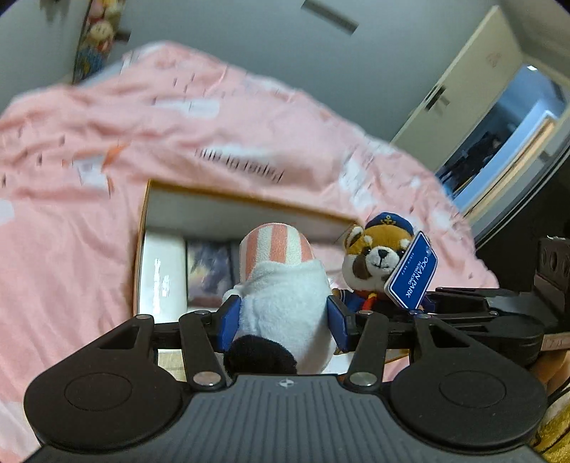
- camera to the open brown box at (249,206) distance pls
Report lengths in m.
= 0.32
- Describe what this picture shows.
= A black robotic gripper with blue-tipped fingers is at a whitish bundle with a striped top, in front of an open box on pink fabric, with a small teddy bear in a blue cap to the right.
- Find the depth of the point at (285,291). Report lengths in m.
= 0.14
- Range to the point at (162,274)? Report lengths in m.
= 0.28
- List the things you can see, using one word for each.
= Gripper, box, bear, cloth, door
- From the camera, how far is the red panda plush at (377,253)? Report lengths in m.
= 0.20
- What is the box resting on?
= A pink patterned cloth
